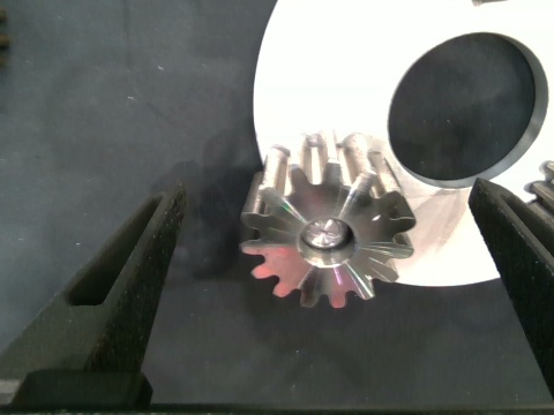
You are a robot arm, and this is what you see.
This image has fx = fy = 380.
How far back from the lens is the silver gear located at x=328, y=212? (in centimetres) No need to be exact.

10 cm.

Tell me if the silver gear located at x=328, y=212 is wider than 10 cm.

No.

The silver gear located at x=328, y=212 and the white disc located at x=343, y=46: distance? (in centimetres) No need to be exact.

5 cm.

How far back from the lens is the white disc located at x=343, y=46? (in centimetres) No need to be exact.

12 cm.

